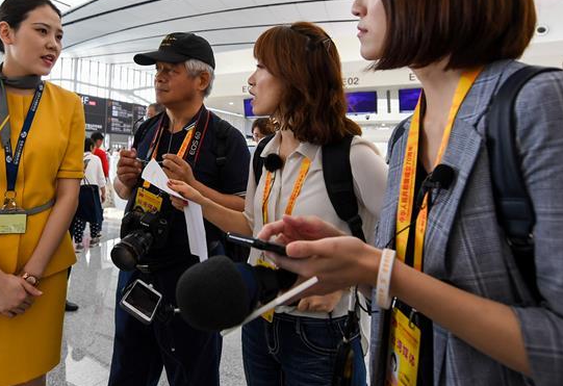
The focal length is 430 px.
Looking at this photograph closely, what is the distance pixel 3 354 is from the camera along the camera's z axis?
1.45 m

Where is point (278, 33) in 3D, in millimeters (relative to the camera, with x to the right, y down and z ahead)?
(-18, -589, 1561)

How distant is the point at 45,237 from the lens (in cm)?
149

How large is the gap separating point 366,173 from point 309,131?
0.24 metres

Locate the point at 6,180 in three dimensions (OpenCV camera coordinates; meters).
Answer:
(-0.99, -0.04, 1.41)

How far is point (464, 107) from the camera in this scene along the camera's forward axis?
86cm

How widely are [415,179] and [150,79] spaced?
89.0 ft

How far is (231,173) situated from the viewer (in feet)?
6.44

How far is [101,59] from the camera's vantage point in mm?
20261

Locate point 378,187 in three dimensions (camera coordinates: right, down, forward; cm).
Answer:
(30, -2, 146)

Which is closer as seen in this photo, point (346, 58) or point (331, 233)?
point (331, 233)

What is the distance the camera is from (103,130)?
14.5 metres

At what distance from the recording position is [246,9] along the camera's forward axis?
12.5 meters

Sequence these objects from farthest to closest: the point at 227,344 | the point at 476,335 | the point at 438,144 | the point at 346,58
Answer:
the point at 346,58 → the point at 227,344 → the point at 438,144 → the point at 476,335

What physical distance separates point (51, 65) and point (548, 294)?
5.45 ft

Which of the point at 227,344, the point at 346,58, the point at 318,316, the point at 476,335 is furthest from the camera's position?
the point at 346,58

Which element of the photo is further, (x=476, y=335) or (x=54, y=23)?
(x=54, y=23)

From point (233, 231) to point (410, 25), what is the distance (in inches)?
46.3

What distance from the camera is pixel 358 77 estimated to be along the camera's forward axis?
10.2 m

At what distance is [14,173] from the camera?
142 cm

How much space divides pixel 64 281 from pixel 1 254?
11.7 inches

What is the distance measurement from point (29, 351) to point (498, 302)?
60.1 inches

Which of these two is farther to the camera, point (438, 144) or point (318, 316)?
point (318, 316)
